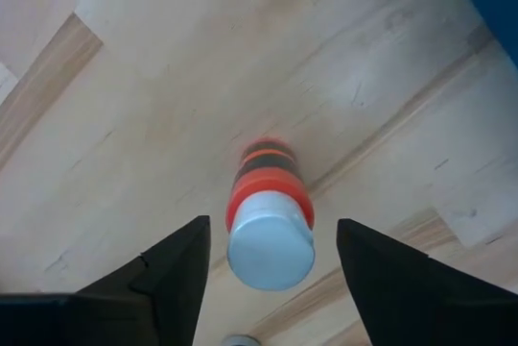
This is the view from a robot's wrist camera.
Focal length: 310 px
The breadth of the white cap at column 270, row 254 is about 2.5 centimeters.
